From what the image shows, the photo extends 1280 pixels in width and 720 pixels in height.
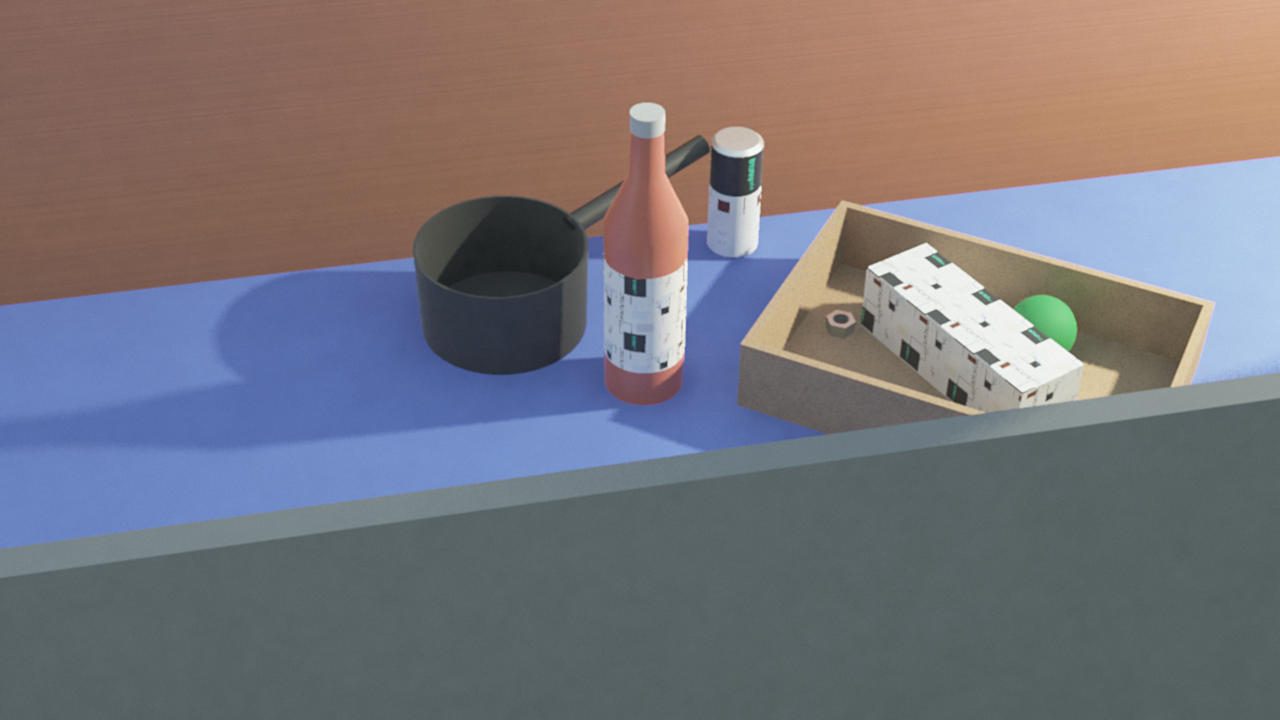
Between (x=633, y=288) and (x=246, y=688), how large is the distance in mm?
752

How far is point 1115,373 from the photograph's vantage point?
1.76m

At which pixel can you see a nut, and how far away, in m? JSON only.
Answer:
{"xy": [840, 324], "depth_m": 1.793}

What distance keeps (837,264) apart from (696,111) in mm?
275

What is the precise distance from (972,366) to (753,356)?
20.2cm

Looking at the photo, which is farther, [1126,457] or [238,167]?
[238,167]

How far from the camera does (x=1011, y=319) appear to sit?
1707 mm

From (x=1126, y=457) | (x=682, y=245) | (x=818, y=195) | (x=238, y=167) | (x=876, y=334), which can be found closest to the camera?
(x=1126, y=457)

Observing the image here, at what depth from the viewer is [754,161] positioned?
182.8cm

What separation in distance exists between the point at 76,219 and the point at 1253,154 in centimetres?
140.0

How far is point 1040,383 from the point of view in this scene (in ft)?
5.37

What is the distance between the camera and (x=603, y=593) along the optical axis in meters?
0.96

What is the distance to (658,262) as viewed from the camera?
1.62 metres

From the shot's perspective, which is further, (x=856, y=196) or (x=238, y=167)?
(x=856, y=196)

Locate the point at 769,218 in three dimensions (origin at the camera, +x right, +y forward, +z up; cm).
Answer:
(14.0, 196.0, 15.3)

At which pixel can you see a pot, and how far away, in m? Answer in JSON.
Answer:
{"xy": [507, 265], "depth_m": 1.871}

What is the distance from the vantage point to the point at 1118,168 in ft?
7.27

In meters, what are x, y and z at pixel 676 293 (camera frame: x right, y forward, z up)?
(0.033, 1.653, 0.061)

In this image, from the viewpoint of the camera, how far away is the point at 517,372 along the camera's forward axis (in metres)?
1.75
